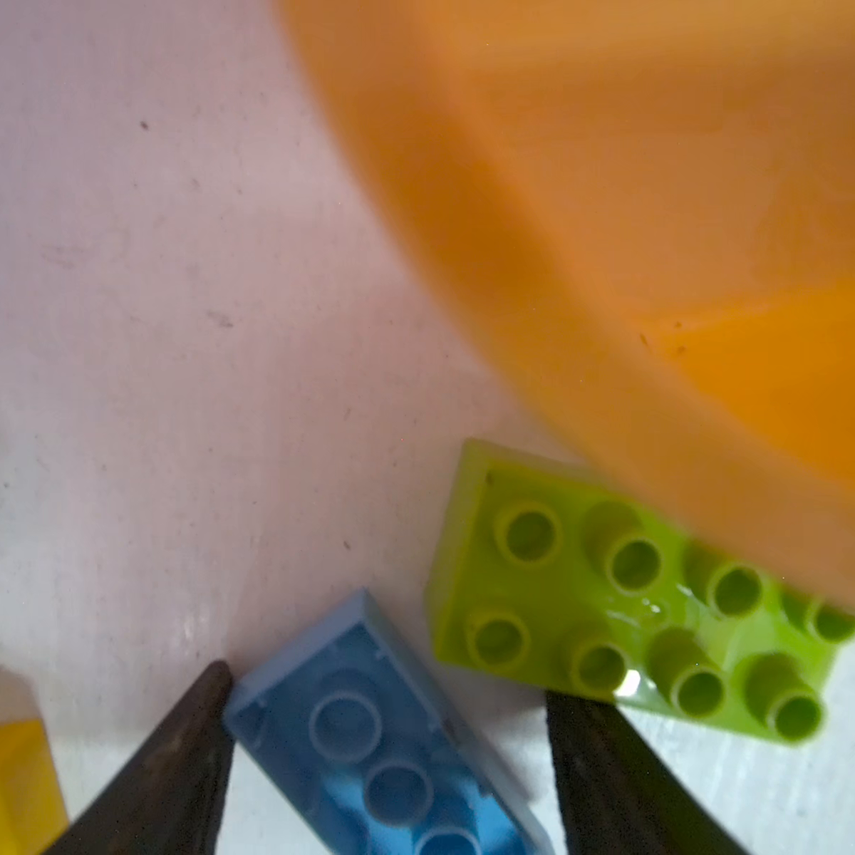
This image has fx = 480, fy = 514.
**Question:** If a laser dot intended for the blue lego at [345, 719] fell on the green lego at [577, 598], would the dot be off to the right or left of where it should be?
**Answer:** right

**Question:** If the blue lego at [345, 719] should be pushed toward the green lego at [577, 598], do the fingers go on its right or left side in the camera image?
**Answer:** left

